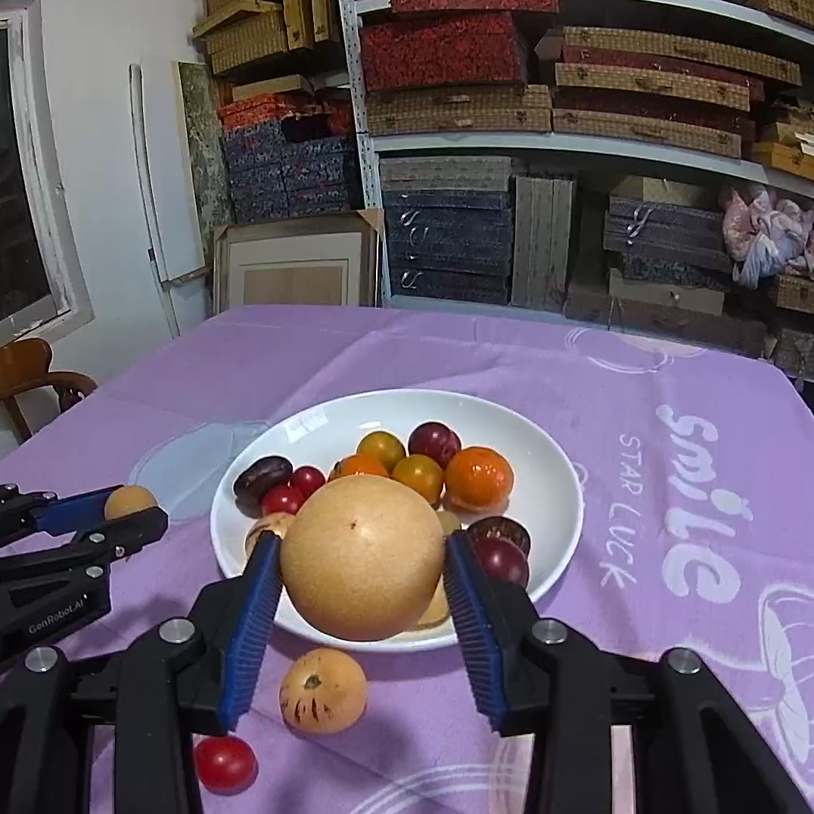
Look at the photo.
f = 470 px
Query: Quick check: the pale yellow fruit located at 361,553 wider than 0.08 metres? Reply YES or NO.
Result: NO
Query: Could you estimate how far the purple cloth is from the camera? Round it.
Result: approximately 0.27 metres
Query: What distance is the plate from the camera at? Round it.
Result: approximately 0.41 metres
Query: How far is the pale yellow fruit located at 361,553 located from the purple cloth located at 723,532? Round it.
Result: approximately 0.33 metres
